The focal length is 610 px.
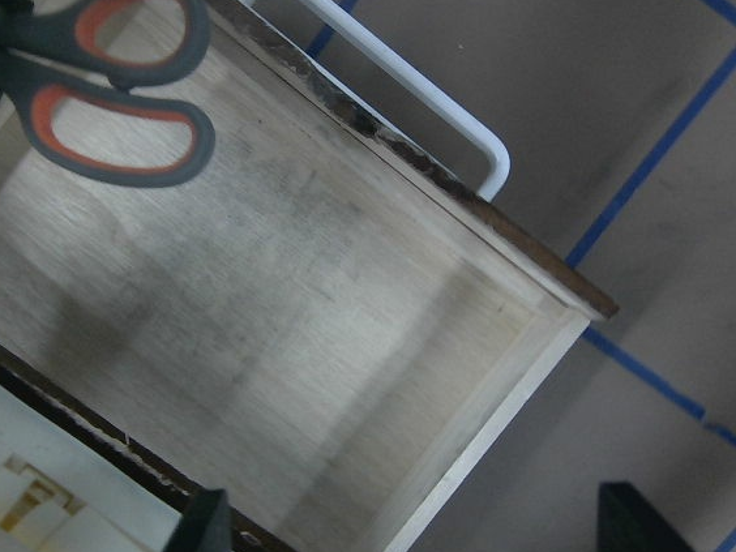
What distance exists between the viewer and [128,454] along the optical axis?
0.832 feet

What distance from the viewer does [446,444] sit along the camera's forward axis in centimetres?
31.5

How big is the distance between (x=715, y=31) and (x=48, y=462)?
1.539 feet

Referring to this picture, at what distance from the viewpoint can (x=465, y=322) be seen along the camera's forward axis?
1.101 ft

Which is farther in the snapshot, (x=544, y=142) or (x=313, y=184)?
(x=544, y=142)

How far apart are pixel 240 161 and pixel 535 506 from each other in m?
0.339

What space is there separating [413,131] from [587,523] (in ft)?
1.065

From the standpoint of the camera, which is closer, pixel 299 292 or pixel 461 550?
pixel 299 292

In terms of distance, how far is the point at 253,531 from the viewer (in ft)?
0.852

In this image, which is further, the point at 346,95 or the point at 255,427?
the point at 255,427

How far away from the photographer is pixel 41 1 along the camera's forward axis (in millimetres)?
318

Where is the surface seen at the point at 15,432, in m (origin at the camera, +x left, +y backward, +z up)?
(0.146, -0.248, -0.065)

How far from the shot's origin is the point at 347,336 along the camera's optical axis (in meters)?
0.332

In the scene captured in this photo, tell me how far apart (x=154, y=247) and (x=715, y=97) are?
38.0cm

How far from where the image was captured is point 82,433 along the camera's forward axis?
0.829ft

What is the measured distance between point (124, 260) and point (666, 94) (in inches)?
14.48

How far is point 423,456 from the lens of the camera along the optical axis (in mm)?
335

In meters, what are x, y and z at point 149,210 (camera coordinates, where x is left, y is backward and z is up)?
(0.118, -0.326, 0.035)

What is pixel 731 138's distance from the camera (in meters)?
0.420

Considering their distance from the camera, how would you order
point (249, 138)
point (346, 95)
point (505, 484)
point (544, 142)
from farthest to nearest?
1. point (505, 484)
2. point (544, 142)
3. point (249, 138)
4. point (346, 95)

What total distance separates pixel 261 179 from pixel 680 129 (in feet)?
0.963

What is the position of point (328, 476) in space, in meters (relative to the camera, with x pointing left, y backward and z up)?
(0.022, -0.336, -0.112)

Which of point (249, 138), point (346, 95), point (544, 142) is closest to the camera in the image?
point (346, 95)
